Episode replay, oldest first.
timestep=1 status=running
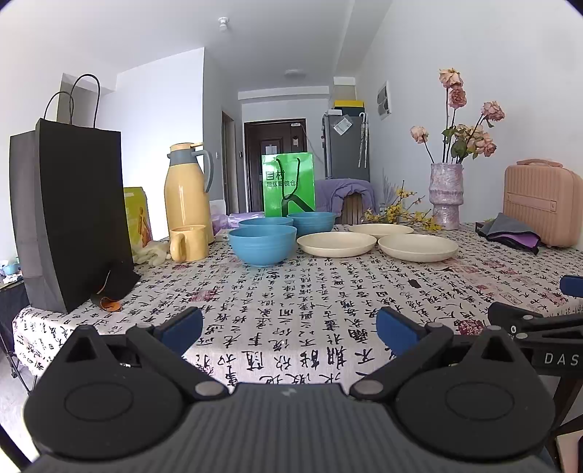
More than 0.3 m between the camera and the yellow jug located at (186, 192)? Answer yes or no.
Yes.
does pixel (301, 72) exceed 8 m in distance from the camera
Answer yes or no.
No.
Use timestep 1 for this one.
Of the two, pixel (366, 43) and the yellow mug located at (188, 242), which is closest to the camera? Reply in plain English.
It looks like the yellow mug located at (188, 242) is nearer.
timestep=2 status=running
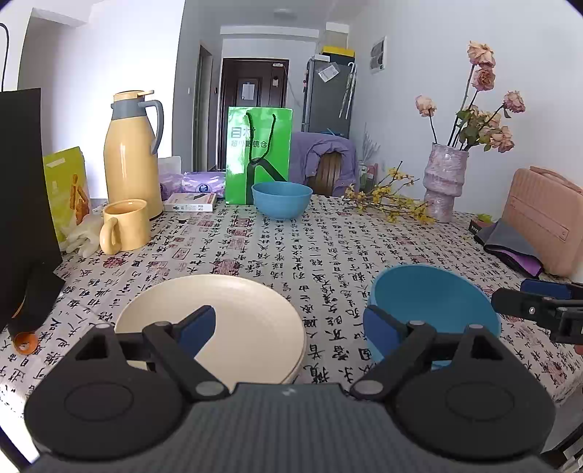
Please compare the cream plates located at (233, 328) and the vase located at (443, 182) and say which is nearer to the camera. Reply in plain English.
The cream plates sit closer.
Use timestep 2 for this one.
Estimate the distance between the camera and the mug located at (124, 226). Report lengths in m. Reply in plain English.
0.43 m, roughly.
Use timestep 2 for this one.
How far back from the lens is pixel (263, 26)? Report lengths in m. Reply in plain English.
Maybe 3.51 m.
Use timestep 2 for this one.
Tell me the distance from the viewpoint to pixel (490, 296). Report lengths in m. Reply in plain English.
0.41 m.
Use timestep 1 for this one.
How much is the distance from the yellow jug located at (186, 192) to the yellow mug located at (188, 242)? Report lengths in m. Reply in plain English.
About 0.19 m, straight-line.
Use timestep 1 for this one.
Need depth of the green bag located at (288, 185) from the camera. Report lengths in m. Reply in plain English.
Depth: 0.89 m.
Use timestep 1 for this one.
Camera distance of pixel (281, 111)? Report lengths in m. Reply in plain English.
It's about 4.82 m away.
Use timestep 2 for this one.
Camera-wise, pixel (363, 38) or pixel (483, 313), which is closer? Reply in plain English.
Pixel (483, 313) is closer.
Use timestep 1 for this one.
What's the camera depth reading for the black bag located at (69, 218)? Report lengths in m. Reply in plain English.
The black bag located at (69, 218) sits about 0.36 m away.
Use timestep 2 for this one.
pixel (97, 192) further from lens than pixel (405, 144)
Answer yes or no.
Yes.
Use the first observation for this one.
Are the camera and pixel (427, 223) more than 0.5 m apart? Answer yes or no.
Yes.
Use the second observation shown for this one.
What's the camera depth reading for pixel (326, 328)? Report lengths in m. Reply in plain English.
0.33 m from the camera.
